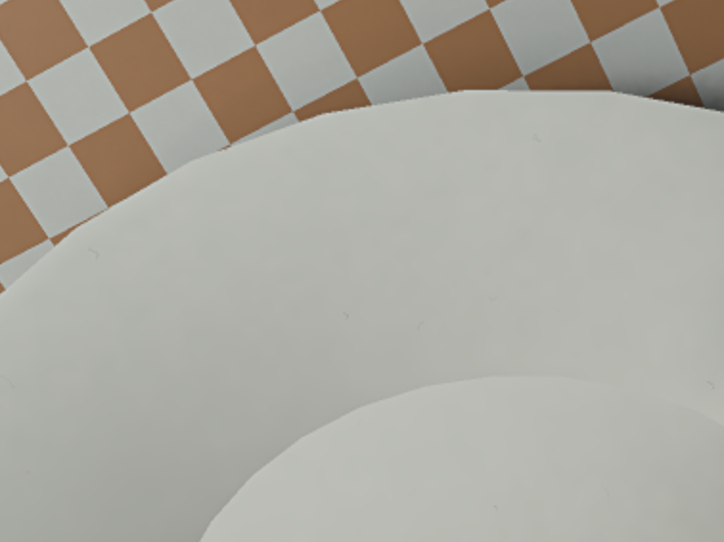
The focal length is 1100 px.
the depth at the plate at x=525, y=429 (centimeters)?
16.4
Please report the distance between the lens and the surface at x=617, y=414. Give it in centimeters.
16.2
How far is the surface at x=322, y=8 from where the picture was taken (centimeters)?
15.1
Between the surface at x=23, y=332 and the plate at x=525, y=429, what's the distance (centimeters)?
7.2
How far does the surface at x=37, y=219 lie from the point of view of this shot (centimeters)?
16.7
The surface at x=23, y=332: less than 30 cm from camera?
yes
